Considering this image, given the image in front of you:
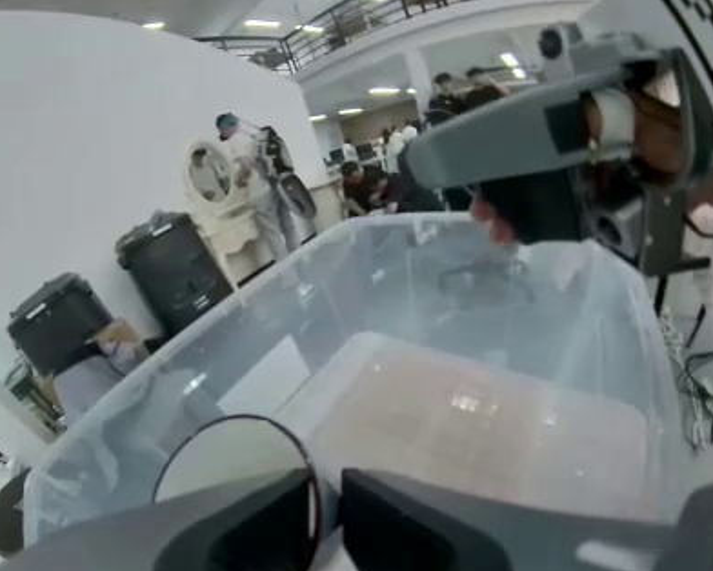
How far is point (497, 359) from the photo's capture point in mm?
486

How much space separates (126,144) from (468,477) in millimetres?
2939

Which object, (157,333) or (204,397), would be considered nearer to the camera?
(204,397)

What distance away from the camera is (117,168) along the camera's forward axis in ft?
5.673

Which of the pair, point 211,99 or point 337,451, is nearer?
point 337,451

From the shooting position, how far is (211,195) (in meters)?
2.493

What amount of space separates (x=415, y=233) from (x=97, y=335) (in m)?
1.738

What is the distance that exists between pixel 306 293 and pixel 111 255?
2.275 metres

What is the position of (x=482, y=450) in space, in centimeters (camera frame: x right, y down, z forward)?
(20.5, 24.6, 36.4)

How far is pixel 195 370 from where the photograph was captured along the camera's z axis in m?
0.289

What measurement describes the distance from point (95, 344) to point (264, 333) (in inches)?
45.54

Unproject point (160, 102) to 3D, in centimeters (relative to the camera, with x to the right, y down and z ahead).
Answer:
(-169.6, -177.7, 197.8)

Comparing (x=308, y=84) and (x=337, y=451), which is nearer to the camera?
(x=337, y=451)

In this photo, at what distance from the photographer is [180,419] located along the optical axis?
0.266 metres

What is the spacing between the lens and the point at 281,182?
2593 mm

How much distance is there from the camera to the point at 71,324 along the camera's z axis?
1057 mm

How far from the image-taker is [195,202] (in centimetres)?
234.5

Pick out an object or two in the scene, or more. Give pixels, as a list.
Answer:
- clear cup (211, 460)
